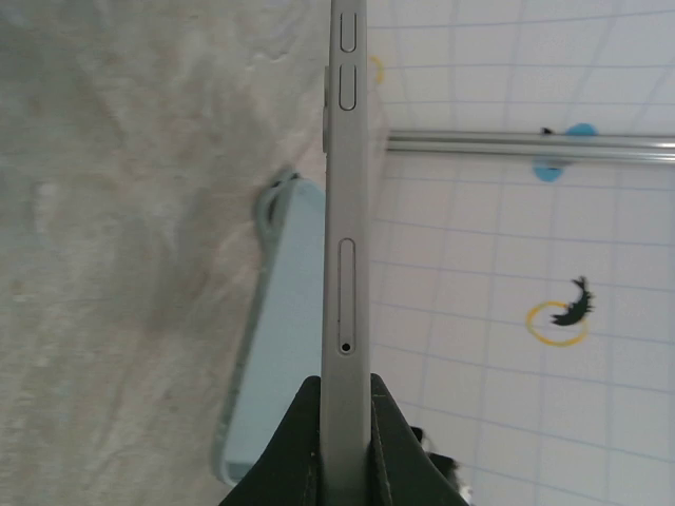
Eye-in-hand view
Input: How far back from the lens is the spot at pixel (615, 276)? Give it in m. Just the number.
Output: 0.61
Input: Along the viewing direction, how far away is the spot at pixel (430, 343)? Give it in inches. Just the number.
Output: 26
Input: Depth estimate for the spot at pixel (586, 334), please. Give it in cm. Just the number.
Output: 60
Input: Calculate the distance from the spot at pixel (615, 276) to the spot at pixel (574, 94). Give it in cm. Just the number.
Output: 27
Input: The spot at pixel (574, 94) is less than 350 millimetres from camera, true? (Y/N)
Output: N
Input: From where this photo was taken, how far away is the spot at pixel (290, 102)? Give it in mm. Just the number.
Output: 358
